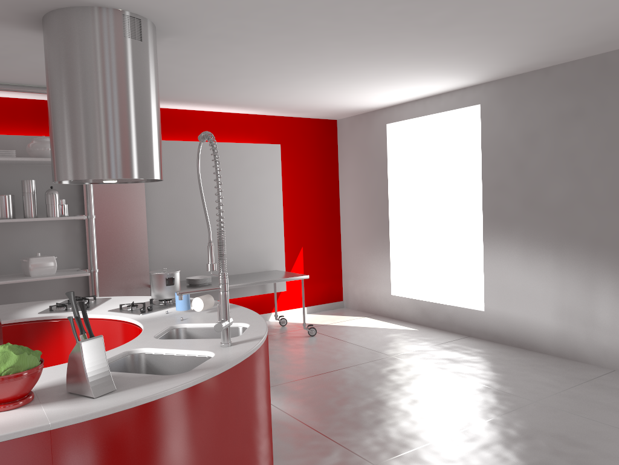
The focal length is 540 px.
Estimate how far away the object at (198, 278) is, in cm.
552.1
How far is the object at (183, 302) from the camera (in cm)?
303.2
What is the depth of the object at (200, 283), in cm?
552.4
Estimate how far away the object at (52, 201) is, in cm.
473.4
